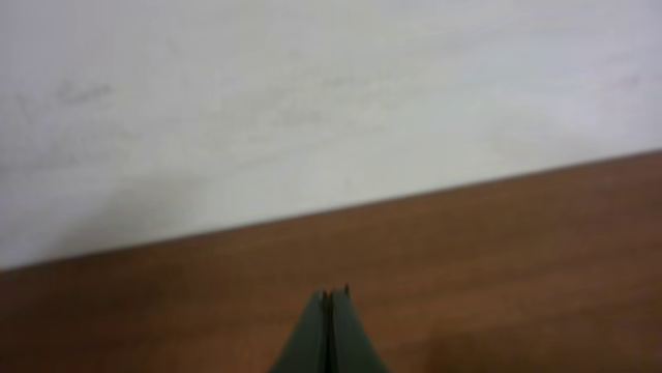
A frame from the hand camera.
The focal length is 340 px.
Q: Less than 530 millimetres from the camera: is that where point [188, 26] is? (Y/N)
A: Y
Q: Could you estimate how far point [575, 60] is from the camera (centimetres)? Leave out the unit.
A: 28.8
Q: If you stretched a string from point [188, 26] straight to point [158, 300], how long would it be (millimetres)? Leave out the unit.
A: 243
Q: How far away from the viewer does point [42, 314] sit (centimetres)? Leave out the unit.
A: 31.9
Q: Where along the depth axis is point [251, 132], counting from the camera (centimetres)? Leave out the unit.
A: 29.4
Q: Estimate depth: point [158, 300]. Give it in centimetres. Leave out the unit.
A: 31.6
